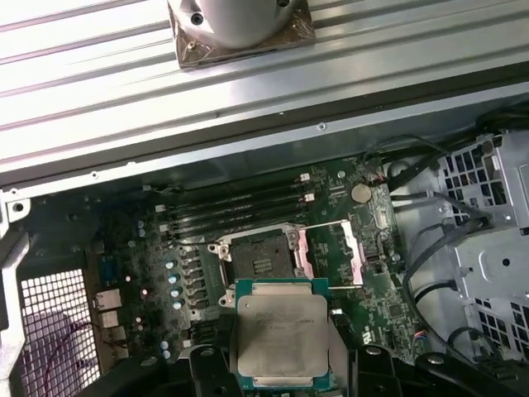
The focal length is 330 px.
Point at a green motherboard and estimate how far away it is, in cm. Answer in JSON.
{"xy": [169, 272], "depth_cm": 33.6}
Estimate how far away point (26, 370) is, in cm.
21.6
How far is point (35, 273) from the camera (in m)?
0.243
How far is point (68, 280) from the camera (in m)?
0.279
